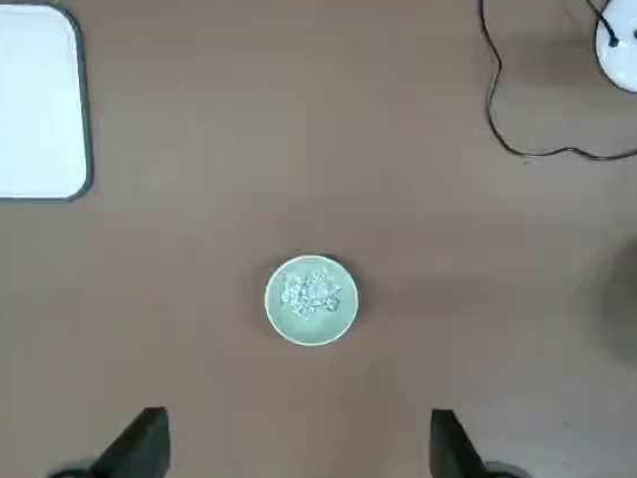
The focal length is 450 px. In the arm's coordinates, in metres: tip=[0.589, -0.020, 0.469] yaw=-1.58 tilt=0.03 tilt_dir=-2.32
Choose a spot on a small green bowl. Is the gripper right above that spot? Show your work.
Small green bowl: pixel (305, 328)
Going straight down, the gripper lands at: (317, 260)
Error right in the picture ≈ -0.017 m
Error up in the picture ≈ -0.091 m
Picture right, in the arm's axes = (cos(yaw), sin(yaw)) = (cos(-1.58), sin(-1.58)) = (-0.009, -1.000)
Picture up, in the arm's axes = (-sin(yaw), cos(yaw)) = (1.000, -0.009)
Move = error right × picture right + error up × picture up = -0.017 × (-0.009, -1.000) + (-0.091) × (1.000, -0.009) = (-0.091, 0.018) m
Target = tip + move = (0.589, -0.020) + (-0.091, 0.018) = (0.498, -0.002) m
Length of the move = √((-0.091)² + 0.018²) = 0.093 m
Lined up (within 0.02 m)? 0.093 ≥ 0.02, so no
